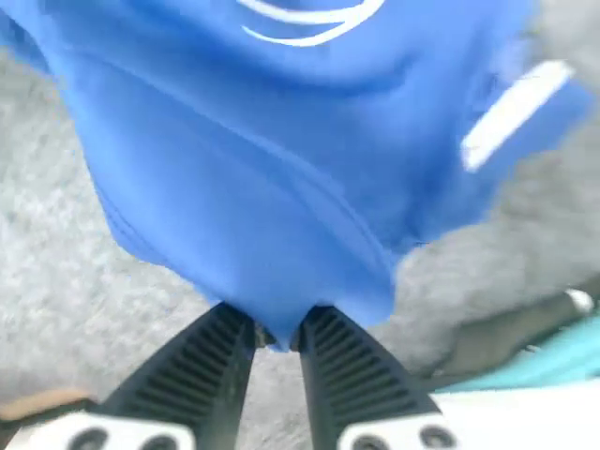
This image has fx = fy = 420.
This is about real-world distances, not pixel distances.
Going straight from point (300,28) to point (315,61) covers 0.014 meters.
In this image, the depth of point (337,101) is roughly 0.170 meters.
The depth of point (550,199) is 0.204 meters.
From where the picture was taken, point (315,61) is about 0.164 meters away.
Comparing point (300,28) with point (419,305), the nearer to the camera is point (300,28).
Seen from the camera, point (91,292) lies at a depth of 0.227 meters.
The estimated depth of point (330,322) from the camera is 0.116 meters.
